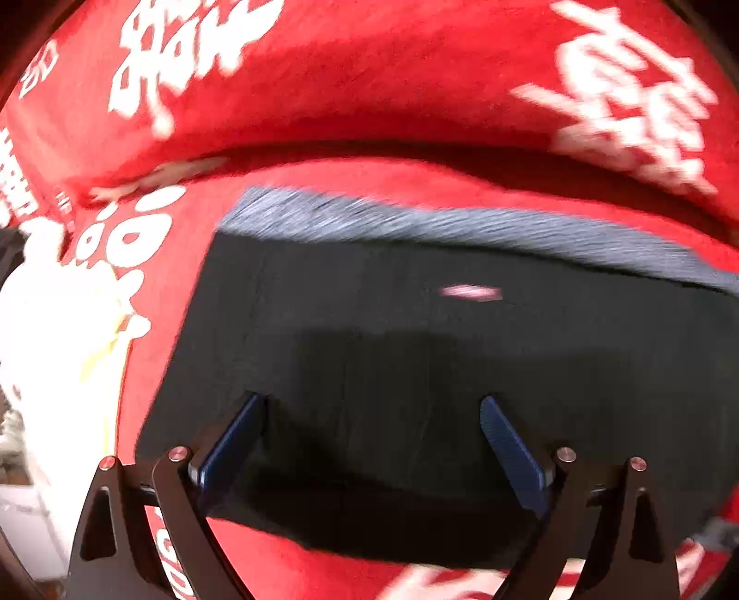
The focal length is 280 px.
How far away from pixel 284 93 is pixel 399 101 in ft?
0.272

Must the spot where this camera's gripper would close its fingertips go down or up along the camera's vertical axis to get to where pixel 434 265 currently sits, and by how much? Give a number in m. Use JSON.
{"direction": "up", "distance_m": 0.062}

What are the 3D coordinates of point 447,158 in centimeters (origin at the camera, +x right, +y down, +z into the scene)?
(6.0, -12.4, 19.7)

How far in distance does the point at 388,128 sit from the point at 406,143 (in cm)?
2.6

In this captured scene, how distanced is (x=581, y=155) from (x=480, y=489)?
9.01 inches

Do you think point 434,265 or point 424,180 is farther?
point 424,180

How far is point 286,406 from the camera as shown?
0.129 metres

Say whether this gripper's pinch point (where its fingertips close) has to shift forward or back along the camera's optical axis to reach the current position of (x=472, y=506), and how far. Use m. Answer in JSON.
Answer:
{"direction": "back", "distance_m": 0.031}

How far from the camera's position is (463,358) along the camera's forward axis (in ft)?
0.430

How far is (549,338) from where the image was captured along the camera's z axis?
5.10 inches

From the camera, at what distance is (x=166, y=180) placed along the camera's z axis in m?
0.244

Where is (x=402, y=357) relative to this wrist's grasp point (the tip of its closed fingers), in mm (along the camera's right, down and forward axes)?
(15, -14, 4)

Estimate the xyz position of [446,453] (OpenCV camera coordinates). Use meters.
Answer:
(0.033, 0.062, 0.113)

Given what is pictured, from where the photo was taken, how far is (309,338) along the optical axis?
0.470 feet

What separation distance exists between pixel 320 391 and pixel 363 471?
0.140ft

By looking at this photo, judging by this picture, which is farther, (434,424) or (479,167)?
(479,167)

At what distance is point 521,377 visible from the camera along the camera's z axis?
12.4cm

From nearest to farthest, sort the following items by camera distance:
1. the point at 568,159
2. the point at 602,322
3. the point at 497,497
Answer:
the point at 497,497 → the point at 602,322 → the point at 568,159

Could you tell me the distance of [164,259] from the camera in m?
0.196

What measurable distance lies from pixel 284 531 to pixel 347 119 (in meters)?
0.258

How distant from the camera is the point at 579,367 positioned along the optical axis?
0.121 m

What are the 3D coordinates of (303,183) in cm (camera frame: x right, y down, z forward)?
(-5.3, -10.1, 20.1)

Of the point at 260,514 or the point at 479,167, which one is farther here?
the point at 479,167

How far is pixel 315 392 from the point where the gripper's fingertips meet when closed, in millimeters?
27

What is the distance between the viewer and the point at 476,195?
184 mm

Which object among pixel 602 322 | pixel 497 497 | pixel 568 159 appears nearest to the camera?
pixel 497 497

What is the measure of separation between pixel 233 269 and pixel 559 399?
207 millimetres
